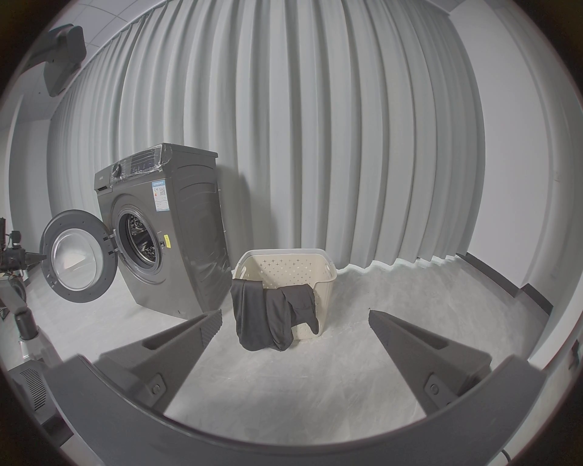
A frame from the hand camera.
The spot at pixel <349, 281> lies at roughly 104.0 cm from the camera.
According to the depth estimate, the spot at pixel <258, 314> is 49.6 cm from the camera.
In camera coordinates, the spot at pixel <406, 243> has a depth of 111.4 cm.
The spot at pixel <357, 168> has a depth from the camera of 94.4 cm.
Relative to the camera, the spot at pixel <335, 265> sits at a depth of 115.7 cm.
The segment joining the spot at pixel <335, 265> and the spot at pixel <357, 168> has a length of 70.4 cm.
